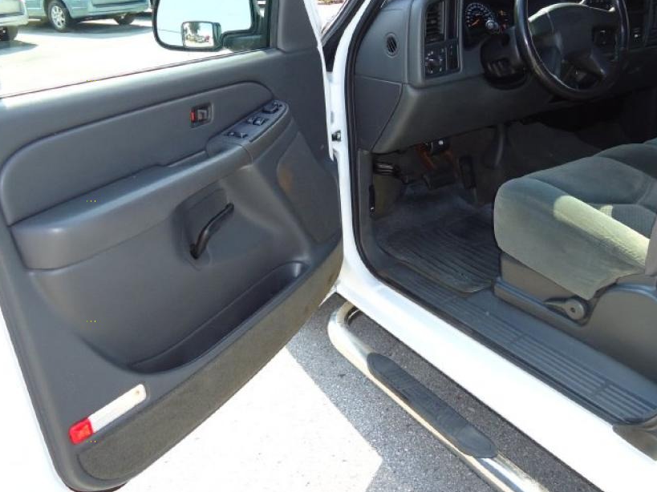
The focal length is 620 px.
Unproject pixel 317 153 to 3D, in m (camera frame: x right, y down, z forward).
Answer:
(-0.03, -0.27, 1.82)

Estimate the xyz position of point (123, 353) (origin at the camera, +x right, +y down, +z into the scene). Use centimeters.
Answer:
(-41, 22, 126)

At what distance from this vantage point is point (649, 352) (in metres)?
1.43

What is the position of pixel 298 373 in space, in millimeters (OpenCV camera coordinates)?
(-114, 480, 2349)

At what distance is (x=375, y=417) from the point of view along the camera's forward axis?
2.12 meters

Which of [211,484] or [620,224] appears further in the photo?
[211,484]

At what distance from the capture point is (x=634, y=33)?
2.66m

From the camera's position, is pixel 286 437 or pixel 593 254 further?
pixel 286 437

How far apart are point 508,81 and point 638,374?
1239mm

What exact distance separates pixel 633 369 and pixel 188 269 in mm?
1086

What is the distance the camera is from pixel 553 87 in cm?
200

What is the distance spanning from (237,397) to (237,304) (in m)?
0.80

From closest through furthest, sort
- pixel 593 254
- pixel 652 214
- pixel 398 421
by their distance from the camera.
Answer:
pixel 593 254
pixel 652 214
pixel 398 421

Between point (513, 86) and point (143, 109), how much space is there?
1547 mm

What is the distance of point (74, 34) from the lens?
52.3 inches

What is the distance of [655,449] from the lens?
3.95ft

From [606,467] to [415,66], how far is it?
1.29 metres

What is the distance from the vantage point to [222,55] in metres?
1.57

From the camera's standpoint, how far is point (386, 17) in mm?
1999

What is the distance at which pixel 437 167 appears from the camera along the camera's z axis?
279 cm

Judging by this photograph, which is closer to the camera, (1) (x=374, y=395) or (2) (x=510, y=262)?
(2) (x=510, y=262)

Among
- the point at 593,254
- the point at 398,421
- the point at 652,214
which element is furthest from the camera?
the point at 398,421

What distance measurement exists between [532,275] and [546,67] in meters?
0.74
